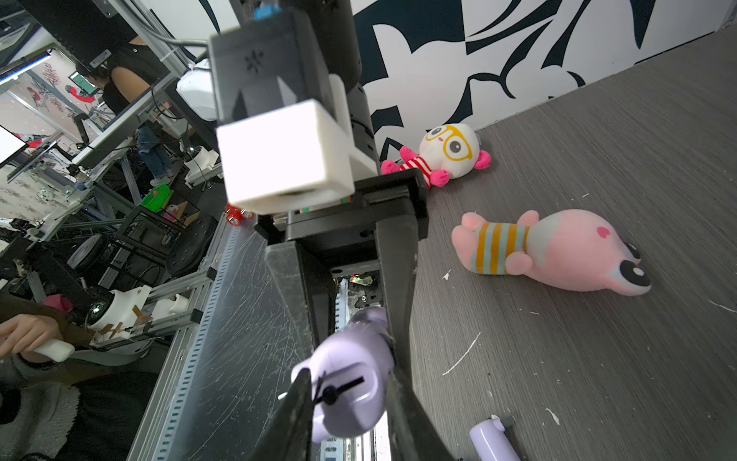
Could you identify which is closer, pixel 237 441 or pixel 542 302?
pixel 542 302

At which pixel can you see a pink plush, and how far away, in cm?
(558, 251), 30.7 cm

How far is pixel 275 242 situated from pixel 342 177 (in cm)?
10.1

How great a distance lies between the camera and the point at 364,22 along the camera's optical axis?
0.510 metres

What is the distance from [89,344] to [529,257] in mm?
1137

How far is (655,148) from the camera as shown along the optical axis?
0.401m

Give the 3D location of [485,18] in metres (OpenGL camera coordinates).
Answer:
(0.256, 0.388, -0.502)

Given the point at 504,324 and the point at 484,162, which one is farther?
the point at 484,162

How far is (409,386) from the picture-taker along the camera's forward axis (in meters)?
0.082

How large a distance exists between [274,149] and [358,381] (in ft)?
0.277

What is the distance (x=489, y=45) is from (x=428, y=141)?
0.225 m

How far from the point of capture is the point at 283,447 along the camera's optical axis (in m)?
0.061

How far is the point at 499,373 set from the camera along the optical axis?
0.338 metres

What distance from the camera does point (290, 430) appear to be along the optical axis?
0.066 metres

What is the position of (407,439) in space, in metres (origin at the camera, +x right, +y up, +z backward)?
(0.013, -0.049, -0.065)

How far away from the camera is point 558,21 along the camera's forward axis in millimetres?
503

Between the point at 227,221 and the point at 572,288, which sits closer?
the point at 572,288

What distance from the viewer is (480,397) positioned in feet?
1.096
